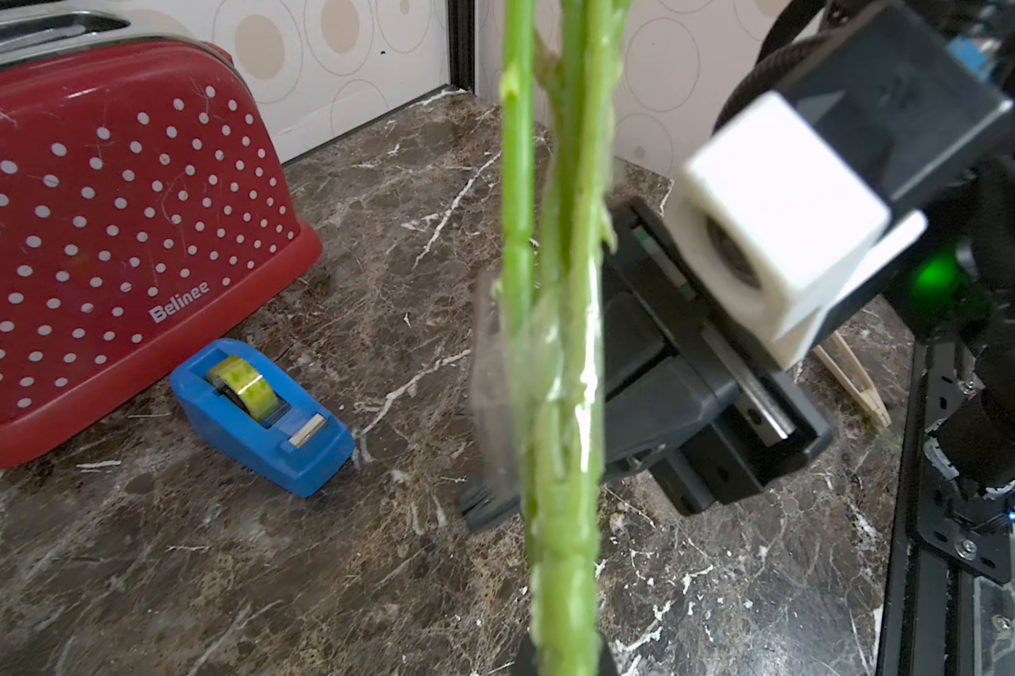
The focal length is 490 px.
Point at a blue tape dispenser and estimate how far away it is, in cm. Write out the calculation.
Location: (253, 412)
Opposite edges: (190, 358), (328, 479)
Size in pixels = √((328 − 190)² + (479 − 358)²) = 184 px
Real size ≈ 12.3 cm
Depth = focal length × real size / size in pixels = 490 × 12.3 / 184 = 32.8 cm
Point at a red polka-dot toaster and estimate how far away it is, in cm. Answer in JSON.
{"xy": [83, 225], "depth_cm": 29.2}
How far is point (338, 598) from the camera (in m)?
0.307
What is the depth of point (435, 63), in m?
0.756
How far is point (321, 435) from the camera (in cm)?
33.5
